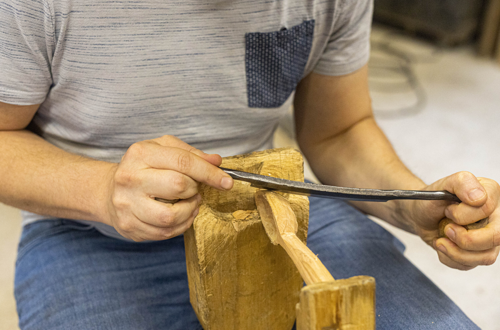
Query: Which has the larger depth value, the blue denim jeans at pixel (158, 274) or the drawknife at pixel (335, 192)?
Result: The blue denim jeans
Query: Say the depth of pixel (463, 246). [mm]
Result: About 608 millimeters
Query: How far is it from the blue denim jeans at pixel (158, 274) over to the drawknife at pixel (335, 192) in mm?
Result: About 242 millimeters
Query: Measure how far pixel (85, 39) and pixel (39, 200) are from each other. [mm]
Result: About 165 millimeters
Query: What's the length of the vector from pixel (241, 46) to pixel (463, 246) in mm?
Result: About 302 millimeters
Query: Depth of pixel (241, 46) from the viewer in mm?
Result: About 670 millimeters
